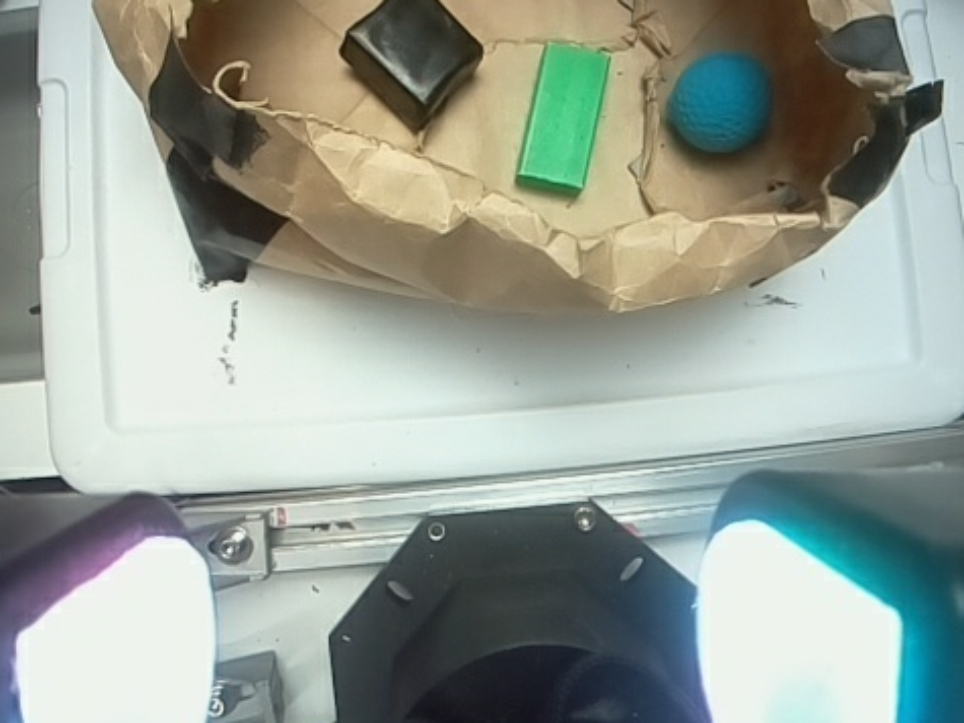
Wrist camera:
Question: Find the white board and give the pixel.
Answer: (506, 358)

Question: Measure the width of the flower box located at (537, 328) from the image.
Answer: not visible

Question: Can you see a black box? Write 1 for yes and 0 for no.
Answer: 1

